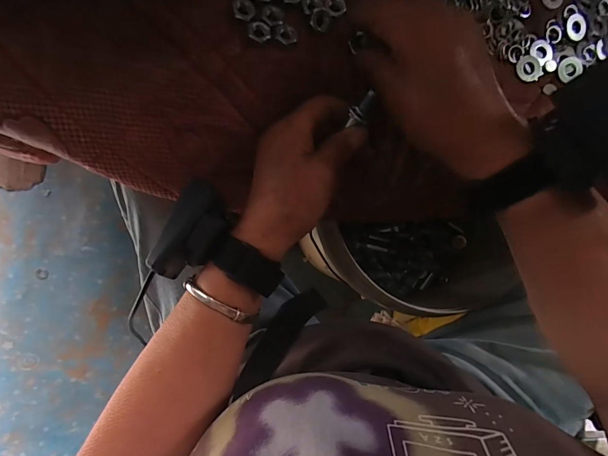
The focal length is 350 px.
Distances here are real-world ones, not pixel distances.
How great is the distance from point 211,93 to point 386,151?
146mm

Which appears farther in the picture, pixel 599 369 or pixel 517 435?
pixel 599 369

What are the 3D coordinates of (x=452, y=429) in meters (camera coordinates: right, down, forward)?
(0.083, 0.112, 0.196)

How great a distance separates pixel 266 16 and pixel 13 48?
164 mm

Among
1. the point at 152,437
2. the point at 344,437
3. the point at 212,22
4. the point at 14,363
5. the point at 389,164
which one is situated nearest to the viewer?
the point at 344,437

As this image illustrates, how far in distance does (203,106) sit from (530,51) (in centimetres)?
27.3

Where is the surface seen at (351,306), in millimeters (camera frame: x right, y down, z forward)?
(104, 175, 779)

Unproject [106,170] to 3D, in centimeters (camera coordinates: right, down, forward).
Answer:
(-14.1, -4.1, 24.9)

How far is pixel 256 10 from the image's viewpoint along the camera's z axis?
262 millimetres

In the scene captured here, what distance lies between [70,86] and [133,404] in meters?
0.208

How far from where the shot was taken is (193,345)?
0.230 meters

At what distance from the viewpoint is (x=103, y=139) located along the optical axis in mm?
240

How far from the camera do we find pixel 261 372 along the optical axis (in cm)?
32.3

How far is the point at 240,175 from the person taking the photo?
0.894ft

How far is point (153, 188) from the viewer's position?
268mm

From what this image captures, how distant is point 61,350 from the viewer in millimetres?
674

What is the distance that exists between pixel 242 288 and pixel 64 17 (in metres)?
0.210

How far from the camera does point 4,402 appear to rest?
0.641 m

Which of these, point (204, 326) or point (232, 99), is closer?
point (204, 326)

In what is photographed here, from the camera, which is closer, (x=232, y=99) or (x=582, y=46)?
(x=232, y=99)

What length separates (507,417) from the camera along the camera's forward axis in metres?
0.206

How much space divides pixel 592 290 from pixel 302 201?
0.183 metres

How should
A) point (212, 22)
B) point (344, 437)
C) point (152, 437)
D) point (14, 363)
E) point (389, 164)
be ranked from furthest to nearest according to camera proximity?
point (14, 363)
point (389, 164)
point (212, 22)
point (152, 437)
point (344, 437)
